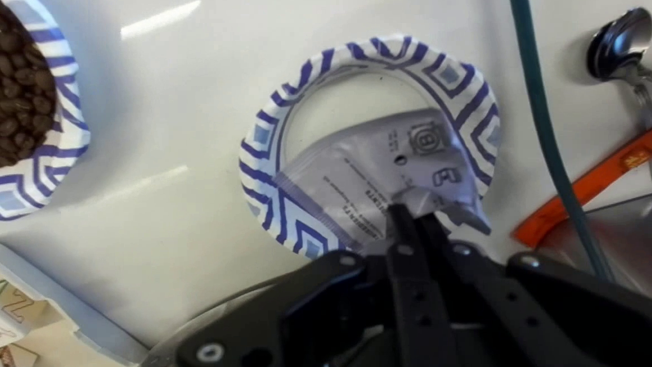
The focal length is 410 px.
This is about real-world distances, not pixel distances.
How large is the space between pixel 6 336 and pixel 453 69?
324mm

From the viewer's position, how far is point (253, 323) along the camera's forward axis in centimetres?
9.3

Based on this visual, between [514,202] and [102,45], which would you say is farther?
[514,202]

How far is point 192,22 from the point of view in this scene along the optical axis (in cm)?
21.3

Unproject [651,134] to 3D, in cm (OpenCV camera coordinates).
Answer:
(21.9, -3.3, 27.3)

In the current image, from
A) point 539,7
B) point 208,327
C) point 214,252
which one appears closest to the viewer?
point 208,327

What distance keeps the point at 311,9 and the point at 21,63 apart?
145 millimetres

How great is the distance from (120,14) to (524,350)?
0.732 ft

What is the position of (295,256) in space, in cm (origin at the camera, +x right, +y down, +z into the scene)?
(-2.3, 5.5, 31.0)

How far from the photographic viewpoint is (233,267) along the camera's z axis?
1.014 feet

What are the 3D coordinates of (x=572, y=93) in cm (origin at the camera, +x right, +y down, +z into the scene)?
(15.7, -5.7, 26.1)

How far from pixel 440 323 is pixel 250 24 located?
0.602 feet

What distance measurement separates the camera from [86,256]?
288 mm

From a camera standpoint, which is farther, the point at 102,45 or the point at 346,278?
the point at 102,45

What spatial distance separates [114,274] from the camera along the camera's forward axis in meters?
0.300

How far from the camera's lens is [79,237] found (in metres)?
0.278

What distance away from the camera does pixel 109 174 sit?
0.255m

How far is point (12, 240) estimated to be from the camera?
10.72 inches

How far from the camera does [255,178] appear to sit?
233 mm

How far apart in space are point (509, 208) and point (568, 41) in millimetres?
124

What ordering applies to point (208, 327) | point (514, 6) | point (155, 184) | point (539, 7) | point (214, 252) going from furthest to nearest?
1. point (214, 252)
2. point (155, 184)
3. point (539, 7)
4. point (514, 6)
5. point (208, 327)

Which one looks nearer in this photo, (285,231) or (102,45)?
(102,45)

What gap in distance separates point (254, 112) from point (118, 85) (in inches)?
2.90
